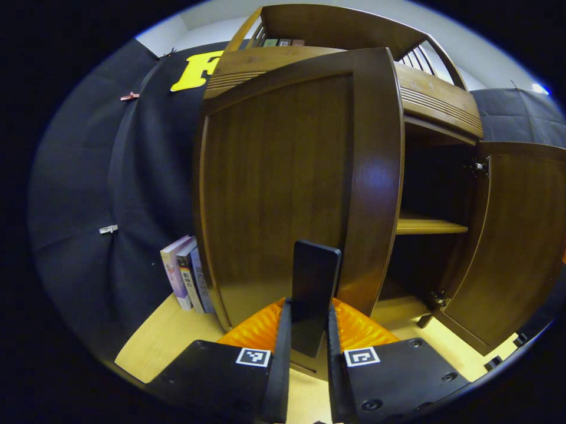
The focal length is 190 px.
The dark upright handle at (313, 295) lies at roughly 107 millimetres from the camera.
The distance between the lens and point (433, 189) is 406 millimetres.
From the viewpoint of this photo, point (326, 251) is 98 millimetres away.
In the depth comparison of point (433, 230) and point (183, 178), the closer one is point (433, 230).
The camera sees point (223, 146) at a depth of 247 millimetres.
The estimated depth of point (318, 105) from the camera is 153 millimetres.
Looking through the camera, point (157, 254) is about 775 millimetres away.
